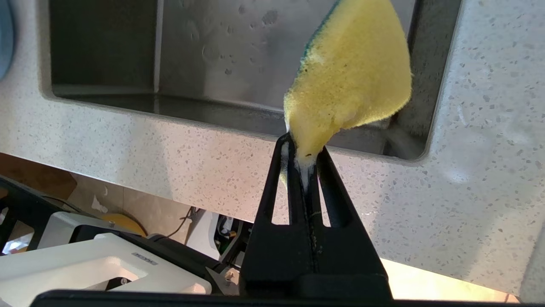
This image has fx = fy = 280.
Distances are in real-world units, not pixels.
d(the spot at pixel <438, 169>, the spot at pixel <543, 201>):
0.082 meters
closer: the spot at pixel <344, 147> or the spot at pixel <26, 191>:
the spot at pixel <344, 147>
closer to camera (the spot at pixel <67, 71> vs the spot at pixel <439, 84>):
the spot at pixel <439, 84>
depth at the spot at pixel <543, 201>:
0.225 meters
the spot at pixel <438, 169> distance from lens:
0.247 meters
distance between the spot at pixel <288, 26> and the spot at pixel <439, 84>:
0.298 meters
